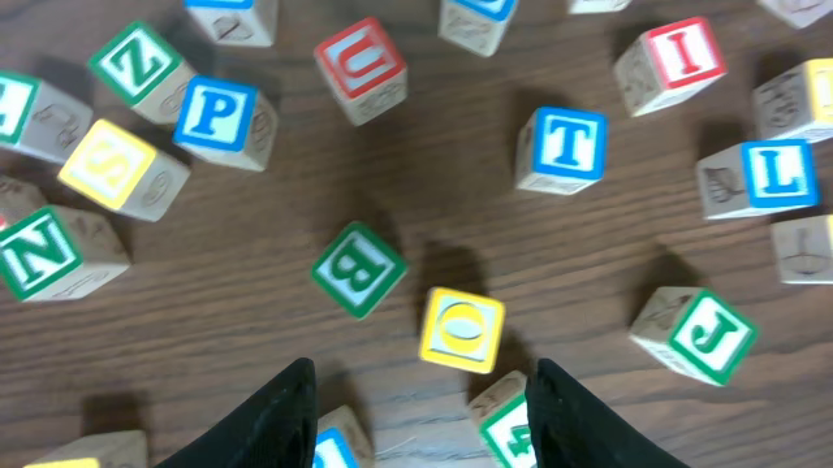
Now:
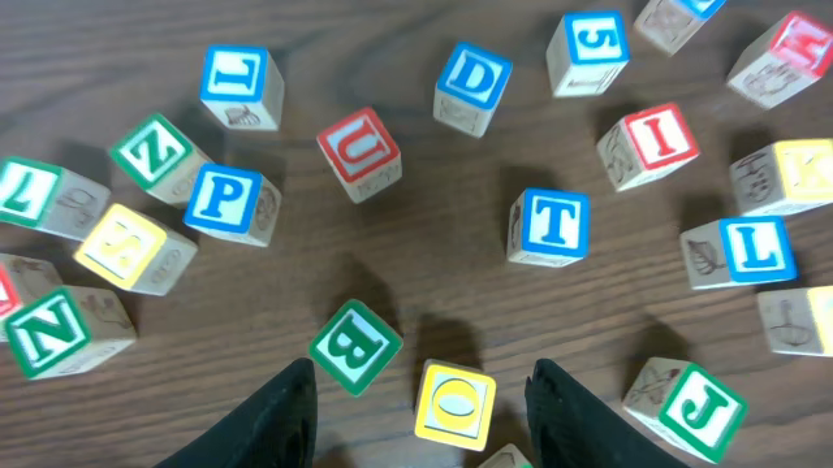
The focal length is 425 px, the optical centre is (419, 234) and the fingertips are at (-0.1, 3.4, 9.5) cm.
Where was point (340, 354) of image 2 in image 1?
[342, 277]
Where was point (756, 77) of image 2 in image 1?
out of view
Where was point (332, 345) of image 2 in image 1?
[334, 268]
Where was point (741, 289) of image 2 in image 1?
[756, 219]
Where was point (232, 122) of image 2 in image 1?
[221, 37]
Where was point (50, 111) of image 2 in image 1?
[19, 20]
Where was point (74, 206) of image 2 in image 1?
[55, 123]
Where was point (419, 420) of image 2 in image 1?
[425, 344]
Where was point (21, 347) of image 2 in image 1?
[9, 268]
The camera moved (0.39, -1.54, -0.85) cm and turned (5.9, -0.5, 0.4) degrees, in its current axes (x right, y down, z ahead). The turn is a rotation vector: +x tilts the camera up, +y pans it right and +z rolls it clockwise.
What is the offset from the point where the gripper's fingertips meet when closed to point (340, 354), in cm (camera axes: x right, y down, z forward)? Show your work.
Match in image 1: (342, 277)
Lens distortion: small
With the camera's turn undone = (342, 277) rotated by (-5.9, 0.5, -0.4) degrees = (345, 322)
Parallax in y = 322 - 354 = -32 px
Pixels from centre = 322 - 234 = 88 px
Depth = (focal length * move down - pixels from centre * move ahead) / parallax = (425 * (-1.54) - 88 * (-0.85)) / (-32) = (-654.5 - (-74.8)) / (-32) = -579.7 / (-32) = 18.1 cm
Right of the camera = (x - centre x) * depth / focal length = (340 - 419) * 18.1 / 425 = -3.4 cm
Down from the camera = (y - centre y) * depth / focal length = (354 - 234) * 18.1 / 425 = 5.1 cm
Offset = (right, down, depth) - fingertips = (-3.4, 5.1, 18.1) - (-0.1, 3.4, 9.5) = (-3.3, 1.7, 8.6) cm
Between the fingers? no
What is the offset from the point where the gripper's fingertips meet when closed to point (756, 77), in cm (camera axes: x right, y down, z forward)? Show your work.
Match in image 1: out of view, so can't triangulate
Depth ≈ 22.8 cm
Right of the camera ≈ 18.4 cm
Down from the camera ≈ -8.6 cm
Offset = (right, down, depth) - fingertips = (18.4, -8.6, 22.8) - (-0.1, 3.4, 9.5) = (18.5, -12.0, 13.3) cm
Between the fingers? no
